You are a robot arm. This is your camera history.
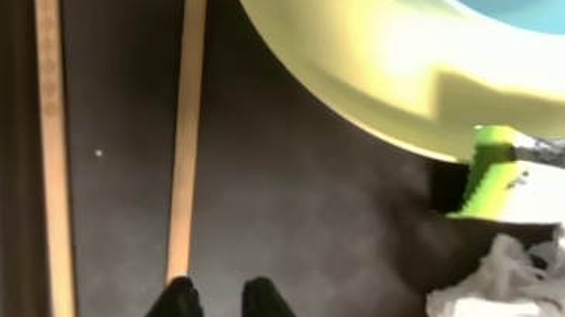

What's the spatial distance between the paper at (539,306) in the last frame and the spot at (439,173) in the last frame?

about 0.051 m

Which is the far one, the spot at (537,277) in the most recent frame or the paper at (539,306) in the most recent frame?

the spot at (537,277) in the most recent frame

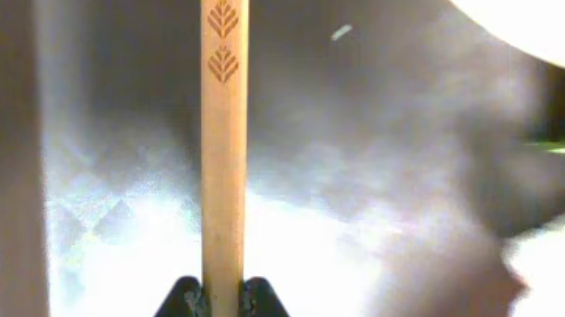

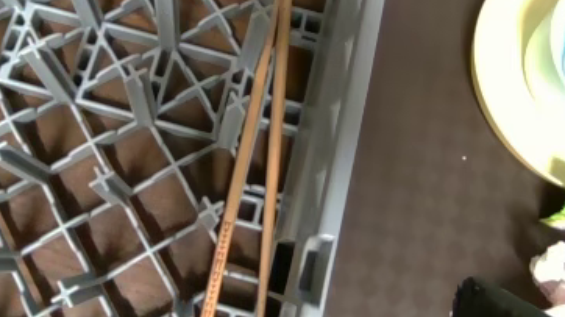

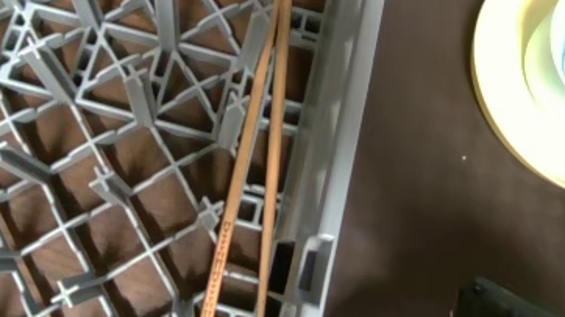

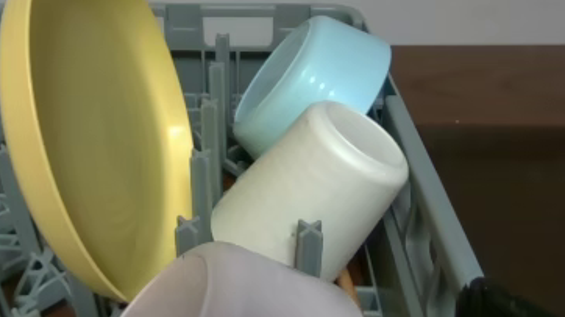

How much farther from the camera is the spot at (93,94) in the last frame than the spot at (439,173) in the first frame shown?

0.066 m

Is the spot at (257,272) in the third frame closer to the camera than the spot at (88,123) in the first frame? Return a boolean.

false

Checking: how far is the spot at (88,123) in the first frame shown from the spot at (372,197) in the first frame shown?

about 0.102 m

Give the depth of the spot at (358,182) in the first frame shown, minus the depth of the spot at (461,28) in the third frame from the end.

-0.198 m

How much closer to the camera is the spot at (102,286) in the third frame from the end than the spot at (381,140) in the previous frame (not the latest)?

0.051 m

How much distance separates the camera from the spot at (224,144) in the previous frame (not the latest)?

about 0.321 m

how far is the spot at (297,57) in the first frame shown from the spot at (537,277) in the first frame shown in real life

about 0.112 m

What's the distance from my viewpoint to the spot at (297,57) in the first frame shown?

about 0.165 m

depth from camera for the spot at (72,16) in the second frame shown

about 0.121 m

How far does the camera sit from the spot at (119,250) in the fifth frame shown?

about 0.237 m

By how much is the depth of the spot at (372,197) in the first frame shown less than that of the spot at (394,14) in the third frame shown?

0.189 m

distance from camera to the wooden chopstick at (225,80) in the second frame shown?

about 0.095 m

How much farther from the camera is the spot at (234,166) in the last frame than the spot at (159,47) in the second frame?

0.254 m

